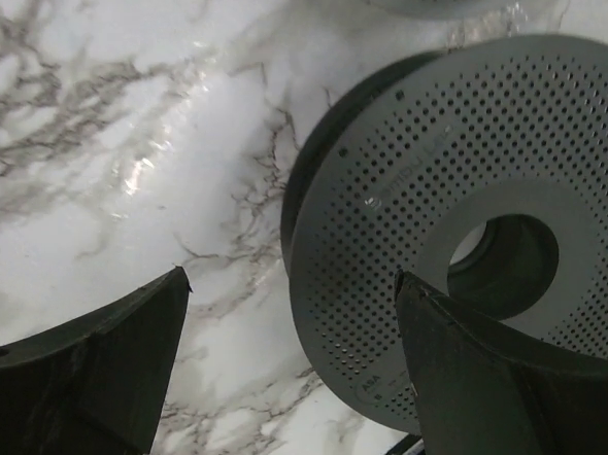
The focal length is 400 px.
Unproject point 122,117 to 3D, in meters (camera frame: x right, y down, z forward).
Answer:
(-0.092, -0.056, 0.205)

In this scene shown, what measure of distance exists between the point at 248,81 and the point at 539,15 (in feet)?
0.519

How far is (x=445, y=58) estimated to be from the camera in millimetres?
150

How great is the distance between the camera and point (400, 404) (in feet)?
0.666

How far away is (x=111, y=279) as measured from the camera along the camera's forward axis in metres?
0.232

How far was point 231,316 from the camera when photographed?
0.250 m

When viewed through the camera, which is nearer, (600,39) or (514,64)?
(514,64)

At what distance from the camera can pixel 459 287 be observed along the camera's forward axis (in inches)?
8.57

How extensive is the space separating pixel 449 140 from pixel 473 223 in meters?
0.039

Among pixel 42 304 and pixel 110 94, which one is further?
pixel 42 304

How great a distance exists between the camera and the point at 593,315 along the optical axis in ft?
0.653

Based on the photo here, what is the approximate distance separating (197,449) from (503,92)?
288 mm

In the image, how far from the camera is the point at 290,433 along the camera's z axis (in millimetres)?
287

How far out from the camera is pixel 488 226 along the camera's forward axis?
22.3 centimetres

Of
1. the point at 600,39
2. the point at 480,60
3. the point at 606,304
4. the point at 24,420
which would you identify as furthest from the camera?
the point at 600,39

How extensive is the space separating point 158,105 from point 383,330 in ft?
0.516

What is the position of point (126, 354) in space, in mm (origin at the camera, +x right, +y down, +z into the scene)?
(-44, 32, 100)

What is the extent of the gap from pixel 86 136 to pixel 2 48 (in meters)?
0.050

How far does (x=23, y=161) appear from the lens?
0.206 metres

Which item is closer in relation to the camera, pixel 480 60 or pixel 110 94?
pixel 480 60

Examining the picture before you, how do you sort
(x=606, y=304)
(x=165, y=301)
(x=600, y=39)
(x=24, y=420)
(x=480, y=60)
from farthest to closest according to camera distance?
1. (x=600, y=39)
2. (x=606, y=304)
3. (x=480, y=60)
4. (x=165, y=301)
5. (x=24, y=420)

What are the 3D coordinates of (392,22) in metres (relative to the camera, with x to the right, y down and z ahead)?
(0.045, -0.105, 0.205)

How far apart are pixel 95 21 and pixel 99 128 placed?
0.049 m
